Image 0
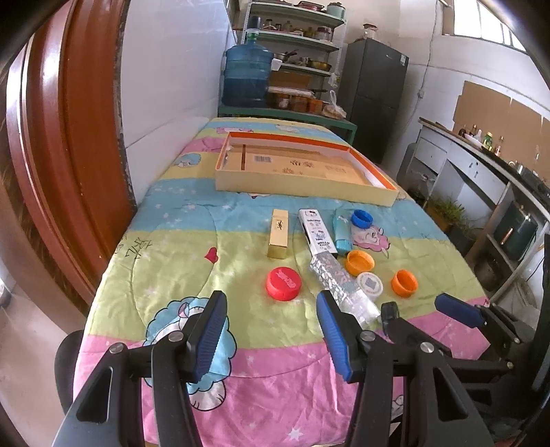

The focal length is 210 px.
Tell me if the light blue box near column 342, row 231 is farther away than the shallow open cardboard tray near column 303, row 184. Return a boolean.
False
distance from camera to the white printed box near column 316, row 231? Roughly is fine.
I'd estimate 229 mm.
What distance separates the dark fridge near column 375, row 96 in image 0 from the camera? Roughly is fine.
Around 1611 mm.
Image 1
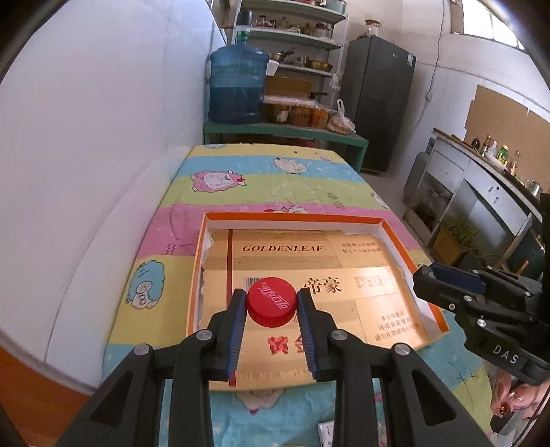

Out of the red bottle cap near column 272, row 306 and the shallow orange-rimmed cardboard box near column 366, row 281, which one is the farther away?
The shallow orange-rimmed cardboard box sits farther back.
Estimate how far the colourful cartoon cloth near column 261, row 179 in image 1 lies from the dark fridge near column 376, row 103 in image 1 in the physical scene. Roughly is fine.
approx 1847 mm
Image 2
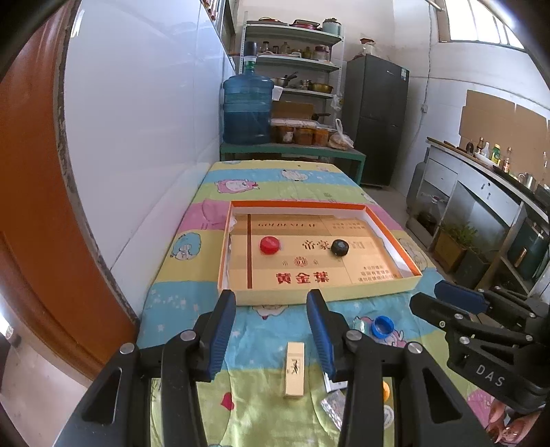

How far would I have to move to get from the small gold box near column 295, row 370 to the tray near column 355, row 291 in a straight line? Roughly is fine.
Just about 131 mm.
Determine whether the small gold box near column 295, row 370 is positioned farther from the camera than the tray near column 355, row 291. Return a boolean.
False
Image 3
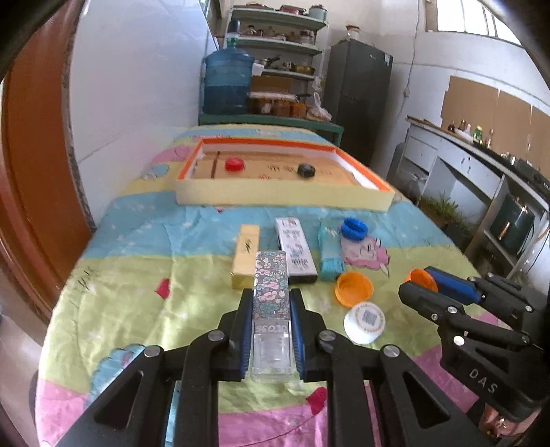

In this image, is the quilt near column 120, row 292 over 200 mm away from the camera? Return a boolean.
False
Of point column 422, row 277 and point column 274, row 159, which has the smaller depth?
Point column 422, row 277, it seems.
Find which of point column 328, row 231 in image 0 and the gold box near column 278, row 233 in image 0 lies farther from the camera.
Point column 328, row 231 in image 0 is more distant.
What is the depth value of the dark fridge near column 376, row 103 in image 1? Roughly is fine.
That's 1499 mm.
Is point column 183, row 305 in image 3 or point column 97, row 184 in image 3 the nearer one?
Point column 183, row 305 in image 3, it seems.
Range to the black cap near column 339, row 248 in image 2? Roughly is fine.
About 334 mm from the camera.
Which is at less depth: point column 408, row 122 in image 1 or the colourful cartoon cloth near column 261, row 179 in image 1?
The colourful cartoon cloth near column 261, row 179 in image 1, it seems.
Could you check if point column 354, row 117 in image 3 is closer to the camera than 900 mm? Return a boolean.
False
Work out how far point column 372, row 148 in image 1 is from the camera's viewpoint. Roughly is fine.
That's 1834 mm.
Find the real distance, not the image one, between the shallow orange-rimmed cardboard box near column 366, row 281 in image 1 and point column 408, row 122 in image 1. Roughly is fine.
2308 mm
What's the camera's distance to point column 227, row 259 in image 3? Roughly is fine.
Close to 177 mm.
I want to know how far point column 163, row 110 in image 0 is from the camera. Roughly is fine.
I'd say 284 mm.
